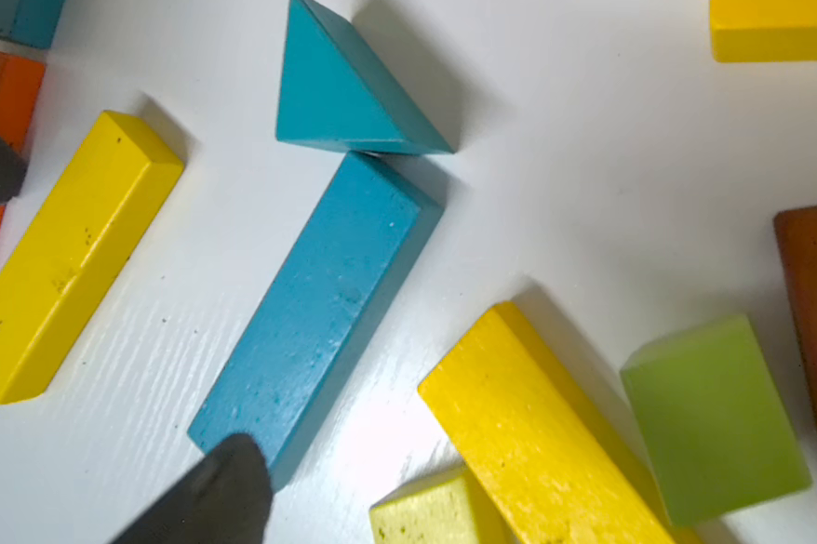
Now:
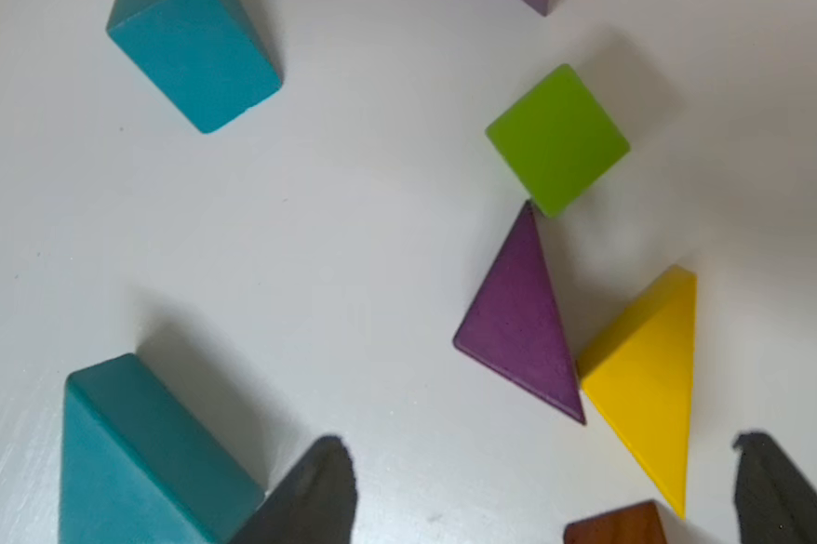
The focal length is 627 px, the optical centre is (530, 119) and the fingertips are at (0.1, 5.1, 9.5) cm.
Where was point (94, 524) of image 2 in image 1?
[307, 114]
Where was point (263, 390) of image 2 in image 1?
[464, 62]
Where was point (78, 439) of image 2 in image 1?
[297, 35]
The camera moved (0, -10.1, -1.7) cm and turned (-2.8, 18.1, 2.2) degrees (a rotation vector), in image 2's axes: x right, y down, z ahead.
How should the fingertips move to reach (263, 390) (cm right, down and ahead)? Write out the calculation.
Same point in image 1: (464, 62)
Lens distortion: small
Corrected for the turn = (464, 62) rotated by (2.8, -18.1, -2.2) degrees = (245, 31)
Parallax in y = 31 − 390 = -359 px
Pixels from centre = 31 − 119 = -88 px
Depth = (focal length × move down − pixels from centre × move ahead) / parallax = (627 × (-10.1) − (-88) × (-1.7)) / (-359) = (-6332.7 − 149.6) / (-359) = -6482.3 / (-359) = 18.1 cm
Right of the camera ≈ -7.7 cm
Down from the camera ≈ 7.3 cm
From the fingertips = (right, down, depth) − fingertips = (-7.7, 7.3, 18.1) − (0.1, 5.1, 9.5) = (-7.8, 2.2, 8.6) cm
Between the fingers? no
